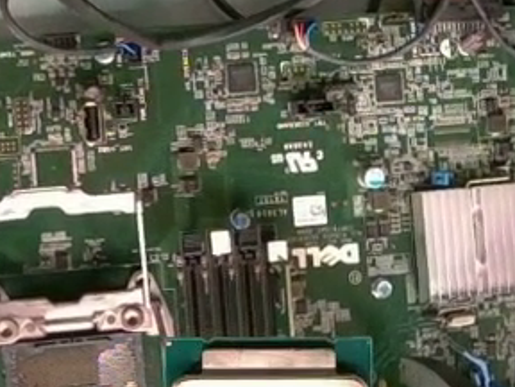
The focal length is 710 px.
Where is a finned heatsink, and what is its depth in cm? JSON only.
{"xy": [472, 232], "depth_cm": 27.3}
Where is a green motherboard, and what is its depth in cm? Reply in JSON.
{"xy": [274, 154], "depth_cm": 27.6}
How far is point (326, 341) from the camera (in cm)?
15.9
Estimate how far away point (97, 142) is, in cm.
26.9
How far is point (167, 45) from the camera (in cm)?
25.9
